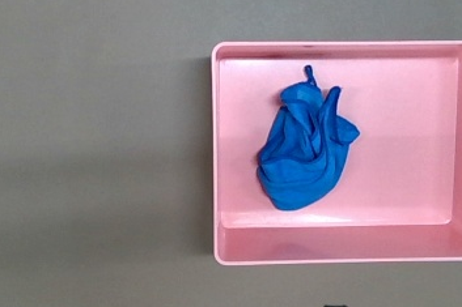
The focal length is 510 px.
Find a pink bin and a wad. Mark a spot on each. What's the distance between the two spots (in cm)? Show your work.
Pink bin: at (348, 244), depth ≈ 60.3 cm
Wad: at (305, 146), depth ≈ 59.5 cm
Offset in the image plane ≈ 12.9 cm
Depth offset = 60.3 − 59.5 = 0.8 cm
Distance = √(offset in the image plane² + depth offset²) = √(12.9² + 0.8²) = 12.9 cm
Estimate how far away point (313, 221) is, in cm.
64.8
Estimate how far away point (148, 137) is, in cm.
63.0
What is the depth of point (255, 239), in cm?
61.9
